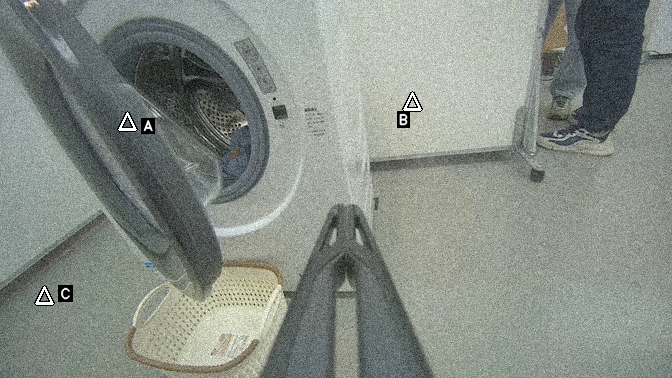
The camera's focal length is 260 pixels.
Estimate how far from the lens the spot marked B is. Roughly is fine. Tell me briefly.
Estimated at 899 millimeters.
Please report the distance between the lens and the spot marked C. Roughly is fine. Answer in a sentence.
It's about 773 millimeters away.
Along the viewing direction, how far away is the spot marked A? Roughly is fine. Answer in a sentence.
That's 182 millimeters.
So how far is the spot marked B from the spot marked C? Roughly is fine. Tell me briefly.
Around 1358 millimeters, point to point.
